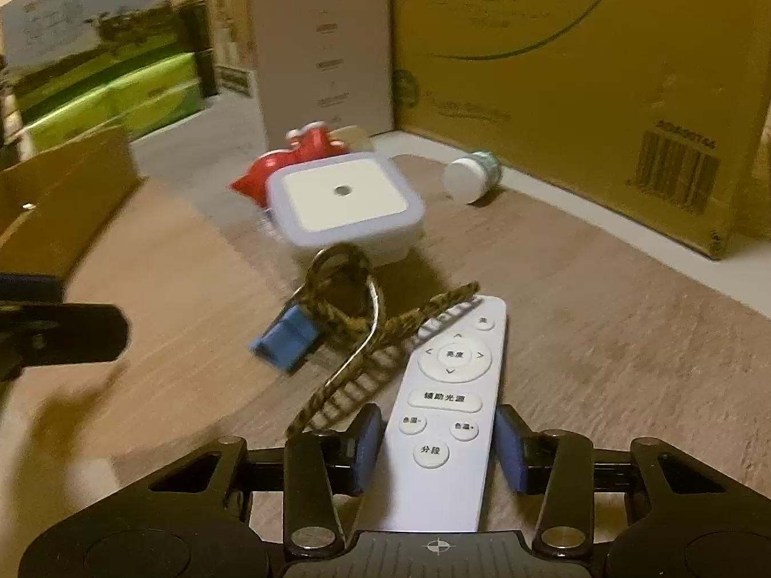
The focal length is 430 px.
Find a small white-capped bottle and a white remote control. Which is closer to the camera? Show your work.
Small white-capped bottle: pixel (470, 175), depth ~ 27.4 cm
White remote control: pixel (447, 414), depth ~ 14.1 cm
Compare the depths: 14.1 < 27.4
Answer: white remote control
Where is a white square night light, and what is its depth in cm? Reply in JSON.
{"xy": [344, 206], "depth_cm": 17.9}
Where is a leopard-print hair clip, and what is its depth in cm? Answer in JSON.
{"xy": [358, 329], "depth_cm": 16.7}
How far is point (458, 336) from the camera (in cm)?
18.4
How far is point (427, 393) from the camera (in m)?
0.148
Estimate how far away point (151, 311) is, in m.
0.211
